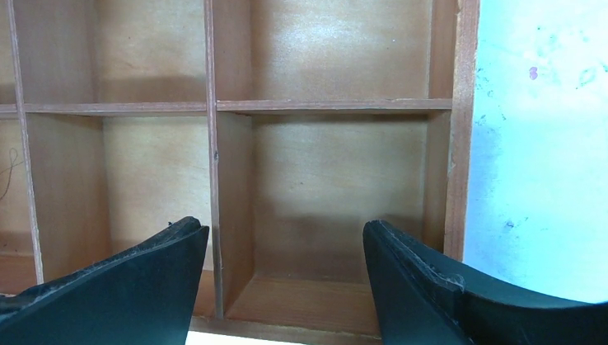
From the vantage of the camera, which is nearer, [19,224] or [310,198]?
[310,198]

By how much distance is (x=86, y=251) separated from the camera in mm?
175

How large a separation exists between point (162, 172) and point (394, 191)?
0.119 m

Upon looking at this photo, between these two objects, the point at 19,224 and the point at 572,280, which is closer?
the point at 572,280

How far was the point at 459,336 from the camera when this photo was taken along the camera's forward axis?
0.070 metres

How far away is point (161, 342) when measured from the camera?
9.8 centimetres

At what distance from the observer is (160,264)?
9.8 cm

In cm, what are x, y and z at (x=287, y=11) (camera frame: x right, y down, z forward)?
(-0.8, -7.4, 16.7)

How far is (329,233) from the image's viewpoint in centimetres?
17.6

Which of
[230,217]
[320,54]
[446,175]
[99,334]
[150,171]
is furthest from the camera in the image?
[150,171]

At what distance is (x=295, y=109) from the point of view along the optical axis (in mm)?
128

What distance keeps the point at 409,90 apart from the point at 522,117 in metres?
0.049

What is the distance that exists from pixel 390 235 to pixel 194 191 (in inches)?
4.29

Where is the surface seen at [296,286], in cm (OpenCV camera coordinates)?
(-0.3, 5.5, 17.0)

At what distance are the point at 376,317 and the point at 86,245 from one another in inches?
5.67

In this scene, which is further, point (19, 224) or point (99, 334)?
point (19, 224)

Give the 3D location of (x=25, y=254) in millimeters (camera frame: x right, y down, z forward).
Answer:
(-166, 49, 204)

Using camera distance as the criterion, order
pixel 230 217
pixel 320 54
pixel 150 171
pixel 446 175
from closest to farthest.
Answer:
1. pixel 446 175
2. pixel 230 217
3. pixel 320 54
4. pixel 150 171

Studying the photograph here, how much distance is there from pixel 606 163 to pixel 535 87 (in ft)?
0.143

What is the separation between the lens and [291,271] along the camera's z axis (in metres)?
0.181

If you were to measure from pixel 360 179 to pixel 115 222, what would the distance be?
13.6 cm

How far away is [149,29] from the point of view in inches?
7.05

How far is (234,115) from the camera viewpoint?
0.486ft
